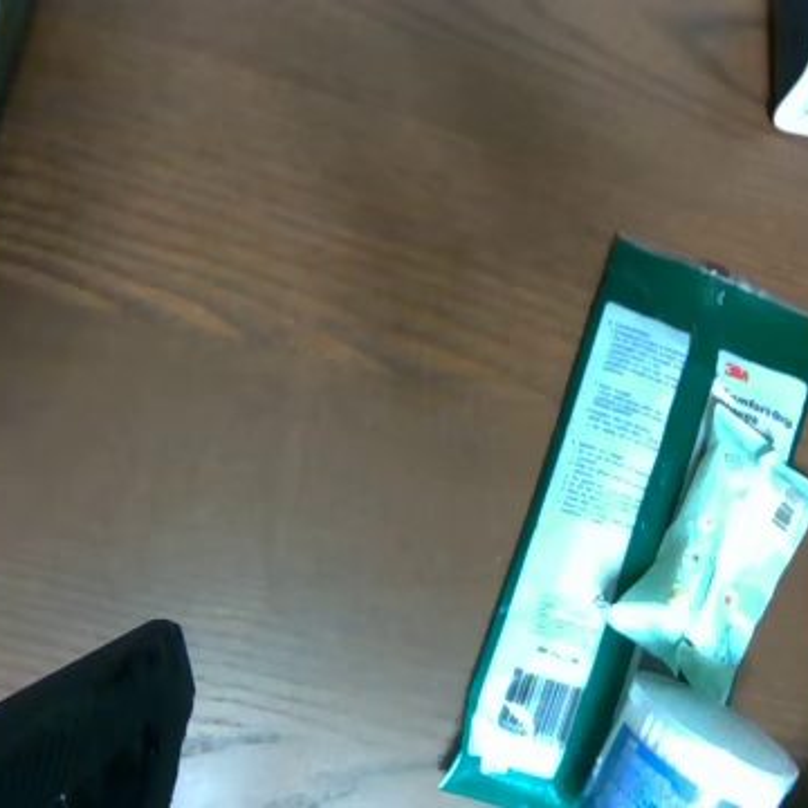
(1) If the packet seen at <692, 607> were packed so it is in the same image column as the barcode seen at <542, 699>, would that mean pushing it left? Return JSON.
Solution: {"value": "yes"}
(2) Where, right or left, would the packet seen at <692, 607> be in a left-right mirrored copy of the picture? Return JSON.
Solution: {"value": "left"}
(3) If this photo were rotated 180 degrees, which side would the barcode be on, left or right? Return JSON.
Solution: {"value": "left"}
